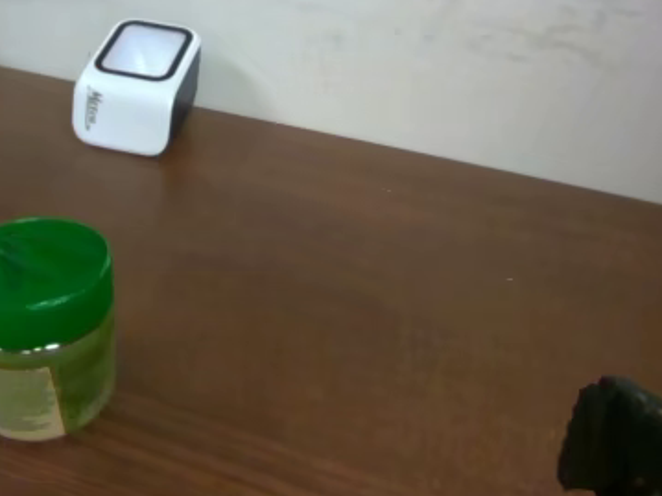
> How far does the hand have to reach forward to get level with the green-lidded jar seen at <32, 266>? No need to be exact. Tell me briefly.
Around 15 cm forward.
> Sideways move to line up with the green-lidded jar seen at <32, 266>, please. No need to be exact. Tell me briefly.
About 10 cm to the left, I think.
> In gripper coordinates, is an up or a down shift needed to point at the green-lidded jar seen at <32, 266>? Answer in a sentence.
Move down.
